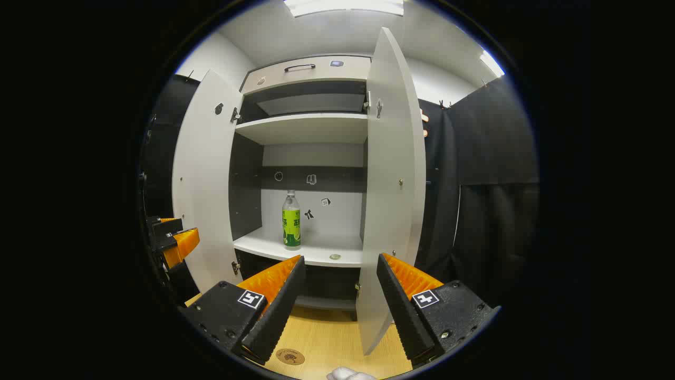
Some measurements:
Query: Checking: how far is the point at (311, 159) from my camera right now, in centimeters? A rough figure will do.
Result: 71
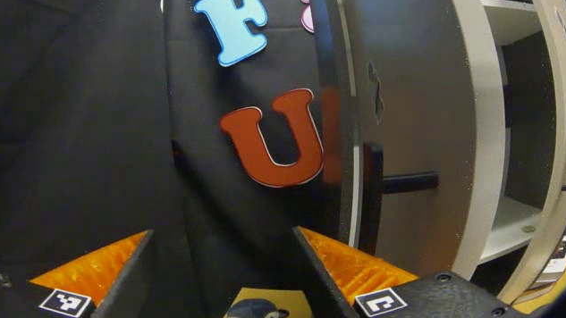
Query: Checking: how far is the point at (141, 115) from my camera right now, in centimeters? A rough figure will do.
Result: 76
